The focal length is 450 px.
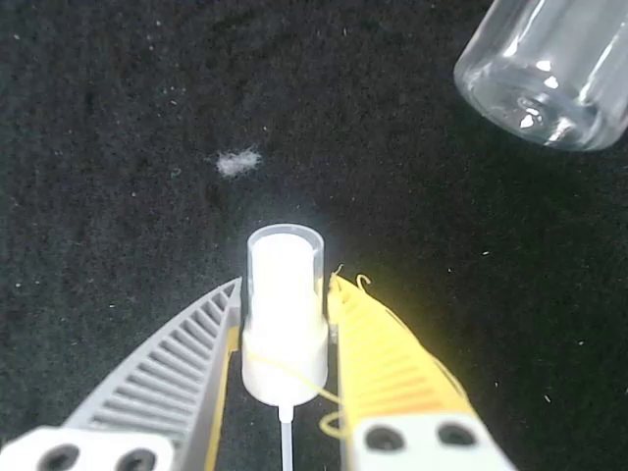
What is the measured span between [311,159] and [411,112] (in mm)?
34

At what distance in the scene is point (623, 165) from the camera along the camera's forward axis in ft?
0.46

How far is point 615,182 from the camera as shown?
14.2cm

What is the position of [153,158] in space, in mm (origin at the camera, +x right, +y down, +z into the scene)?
(-45, -22, 137)

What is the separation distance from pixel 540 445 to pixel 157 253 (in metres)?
0.14

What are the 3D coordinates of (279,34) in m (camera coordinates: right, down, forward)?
(-0.007, -0.058, 0.134)

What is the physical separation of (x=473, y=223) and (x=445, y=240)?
1.0 cm

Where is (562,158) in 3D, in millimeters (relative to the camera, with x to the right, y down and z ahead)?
(82, -22, 140)

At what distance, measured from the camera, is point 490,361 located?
146mm

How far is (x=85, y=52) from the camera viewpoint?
5.25 inches

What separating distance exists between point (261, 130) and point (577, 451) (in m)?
0.15

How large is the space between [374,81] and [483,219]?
0.181ft

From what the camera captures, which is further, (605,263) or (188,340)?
(605,263)

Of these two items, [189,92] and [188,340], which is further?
[189,92]

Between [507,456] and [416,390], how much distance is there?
0.09 meters

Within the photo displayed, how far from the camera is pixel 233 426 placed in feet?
0.48

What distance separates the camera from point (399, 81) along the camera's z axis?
13.7 centimetres

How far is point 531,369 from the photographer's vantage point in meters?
0.15

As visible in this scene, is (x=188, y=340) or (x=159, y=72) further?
(x=159, y=72)

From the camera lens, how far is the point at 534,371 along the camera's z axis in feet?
0.48

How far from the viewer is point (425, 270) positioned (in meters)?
0.14
